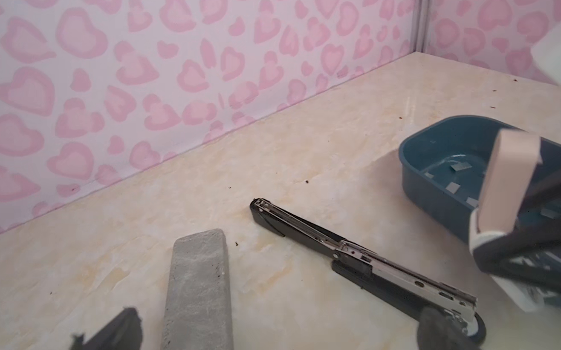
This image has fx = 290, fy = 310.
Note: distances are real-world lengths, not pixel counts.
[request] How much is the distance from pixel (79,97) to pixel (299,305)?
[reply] approx. 48.6 cm
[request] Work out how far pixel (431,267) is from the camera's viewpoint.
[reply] approx. 33.4 cm
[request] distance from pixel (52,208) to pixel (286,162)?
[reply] approx. 46.2 cm
